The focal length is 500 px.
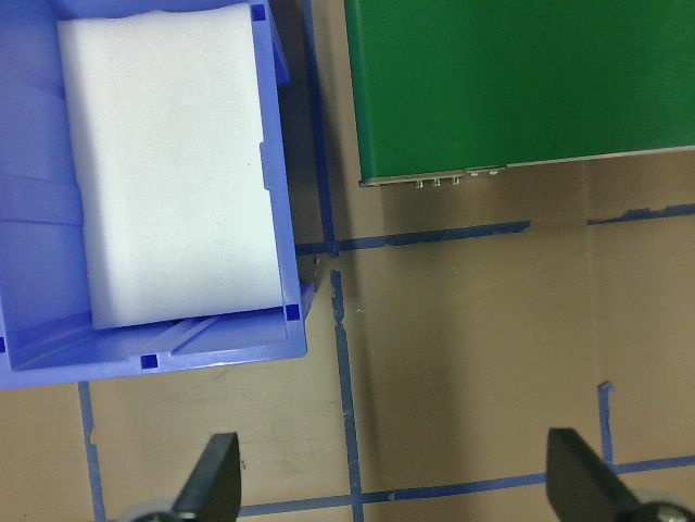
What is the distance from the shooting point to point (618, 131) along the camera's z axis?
383 millimetres

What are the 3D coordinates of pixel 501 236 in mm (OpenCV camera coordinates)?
(135, -23, 455)

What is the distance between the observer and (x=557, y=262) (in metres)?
0.457

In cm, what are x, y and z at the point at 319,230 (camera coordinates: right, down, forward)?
(-2.9, -2.9, 45.4)

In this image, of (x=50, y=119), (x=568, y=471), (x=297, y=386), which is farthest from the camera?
(x=297, y=386)

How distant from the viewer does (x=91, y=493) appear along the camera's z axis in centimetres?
47.2

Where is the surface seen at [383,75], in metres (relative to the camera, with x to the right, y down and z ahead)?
(0.024, -0.141, 0.380)

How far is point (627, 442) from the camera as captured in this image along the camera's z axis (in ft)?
1.542

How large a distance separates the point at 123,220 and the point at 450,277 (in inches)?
11.36

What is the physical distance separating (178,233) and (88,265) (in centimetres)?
8.3

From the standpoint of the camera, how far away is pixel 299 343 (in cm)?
33.7

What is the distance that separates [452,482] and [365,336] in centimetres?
16.1

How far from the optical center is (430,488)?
0.473m

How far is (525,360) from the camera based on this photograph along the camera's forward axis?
464mm

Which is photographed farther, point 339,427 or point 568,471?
point 339,427

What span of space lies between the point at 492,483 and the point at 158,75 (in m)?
0.469

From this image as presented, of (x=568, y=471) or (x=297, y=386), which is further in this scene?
(x=297, y=386)

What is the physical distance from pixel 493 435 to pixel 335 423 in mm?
148

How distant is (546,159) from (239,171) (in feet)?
0.806

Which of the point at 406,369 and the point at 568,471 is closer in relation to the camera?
the point at 568,471

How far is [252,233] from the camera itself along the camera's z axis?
422 mm

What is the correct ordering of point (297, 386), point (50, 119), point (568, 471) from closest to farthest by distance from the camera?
point (568, 471) → point (50, 119) → point (297, 386)

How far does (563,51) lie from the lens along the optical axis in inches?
14.97
